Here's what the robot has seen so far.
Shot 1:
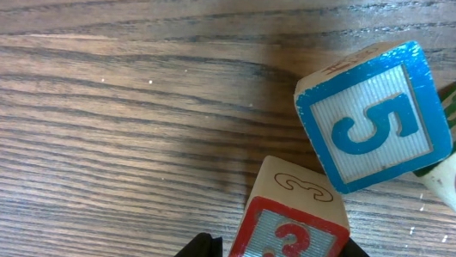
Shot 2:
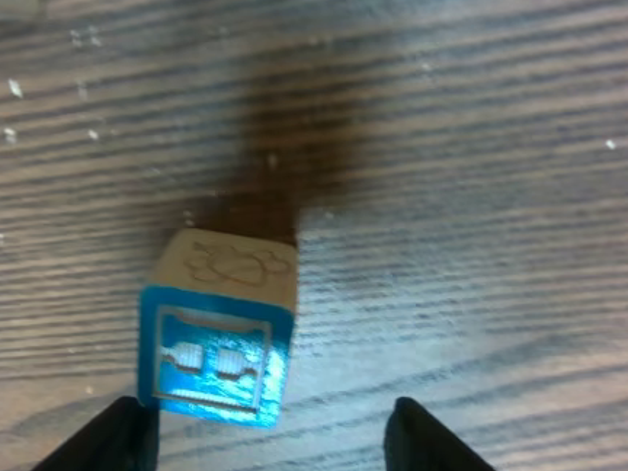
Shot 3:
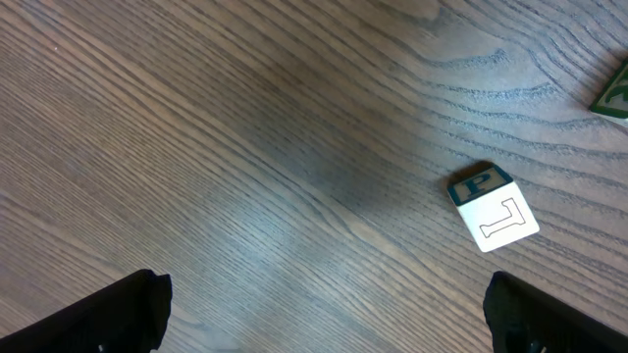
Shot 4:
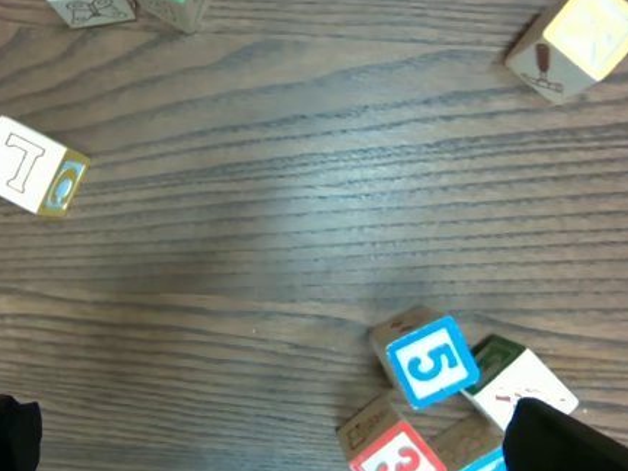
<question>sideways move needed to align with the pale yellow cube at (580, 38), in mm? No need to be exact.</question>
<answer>right 128mm</answer>
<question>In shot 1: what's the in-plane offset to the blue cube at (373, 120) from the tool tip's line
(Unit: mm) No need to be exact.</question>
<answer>right 27mm and up 50mm</answer>
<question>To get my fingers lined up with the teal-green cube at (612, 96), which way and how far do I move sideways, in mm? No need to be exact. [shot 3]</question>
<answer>right 139mm</answer>
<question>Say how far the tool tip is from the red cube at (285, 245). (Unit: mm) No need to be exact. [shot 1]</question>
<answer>about 16mm</answer>
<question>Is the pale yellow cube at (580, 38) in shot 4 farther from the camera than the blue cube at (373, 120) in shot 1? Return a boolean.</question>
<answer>true</answer>
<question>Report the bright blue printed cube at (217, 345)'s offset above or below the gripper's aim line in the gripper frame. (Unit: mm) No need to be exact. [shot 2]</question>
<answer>up 19mm</answer>
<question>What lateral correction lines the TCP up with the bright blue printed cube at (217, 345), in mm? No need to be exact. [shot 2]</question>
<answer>left 6mm</answer>
